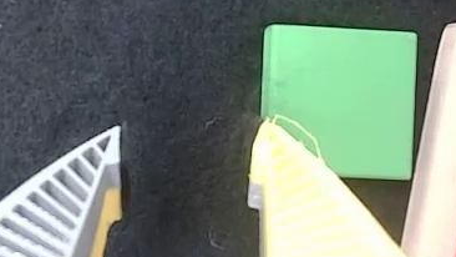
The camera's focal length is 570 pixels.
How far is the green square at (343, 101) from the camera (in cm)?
13.0
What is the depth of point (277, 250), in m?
0.09
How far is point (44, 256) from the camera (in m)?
0.09
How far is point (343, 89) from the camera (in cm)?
13.2
